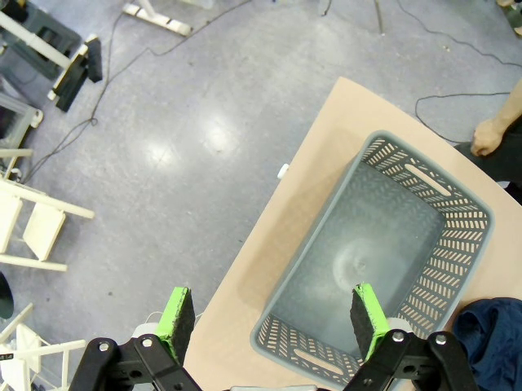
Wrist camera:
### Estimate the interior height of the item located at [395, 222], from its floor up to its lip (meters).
0.12 m

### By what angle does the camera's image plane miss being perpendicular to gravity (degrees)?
4°

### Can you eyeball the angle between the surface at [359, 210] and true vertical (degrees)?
89°

